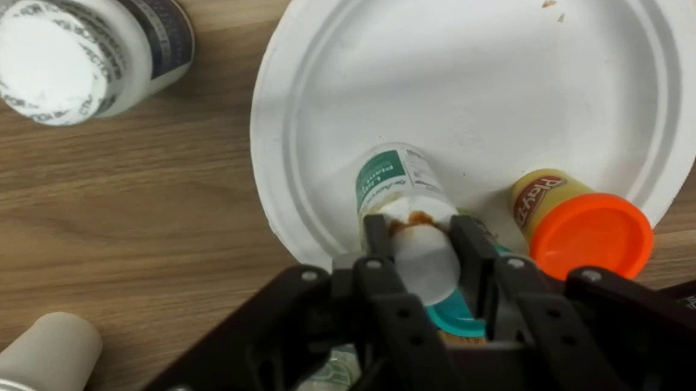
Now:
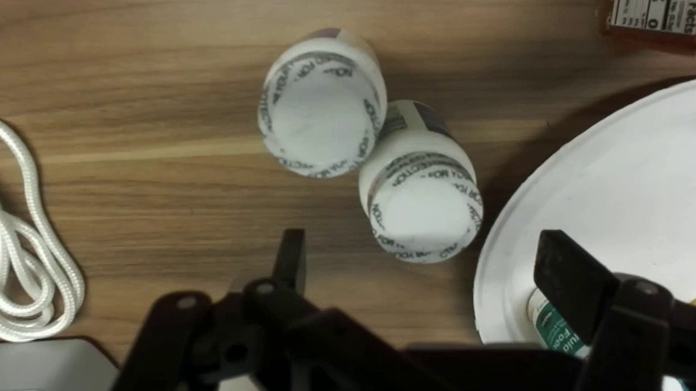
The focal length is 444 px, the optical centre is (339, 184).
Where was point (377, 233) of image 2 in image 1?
[2, 94]
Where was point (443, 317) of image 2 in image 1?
[259, 233]
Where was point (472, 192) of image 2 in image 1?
[77, 28]
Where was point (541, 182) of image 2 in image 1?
[280, 54]
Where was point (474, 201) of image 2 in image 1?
[84, 39]
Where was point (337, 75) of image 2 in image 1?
out of view
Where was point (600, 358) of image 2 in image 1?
on the gripper
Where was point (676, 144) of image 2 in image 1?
[437, 0]
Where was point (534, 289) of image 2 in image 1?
[343, 190]
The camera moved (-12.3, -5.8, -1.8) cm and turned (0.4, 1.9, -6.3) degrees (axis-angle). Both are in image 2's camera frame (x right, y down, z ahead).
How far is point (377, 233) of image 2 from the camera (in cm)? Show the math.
Same point in image 1: (2, 94)
Lens distortion: small
Corrected for the turn = (2, 94) rotated by (-0.4, -1.9, 6.3) degrees = (-9, 57)
Disparity in x = -9 - 377 = -386 px
Pixels from centre = -9 - 339 = -348 px
Depth = (focal length * move right - pixels from centre * move ahead) / disparity = (444 * (-12.3) - (-348) * (-1.8)) / (-386) = (-5461.2 - 626.4) / (-386) = -6087.6 / (-386) = 15.8 cm
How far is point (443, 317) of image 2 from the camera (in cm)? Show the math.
Same point in image 1: (259, 233)
Lens distortion: small
Corrected for the turn = (259, 233) rotated by (-0.4, -1.9, 6.3) degrees = (239, 227)
Disparity in x = 239 - 443 = -204 px
Pixels from centre = 239 - 339 = -100 px
Depth = (focal length * move right - pixels from centre * move ahead) / disparity = (444 * (-12.3) - (-100) * (-1.8)) / (-204) = (-5461.2 - 180) / (-204) = -5641.2 / (-204) = 27.7 cm
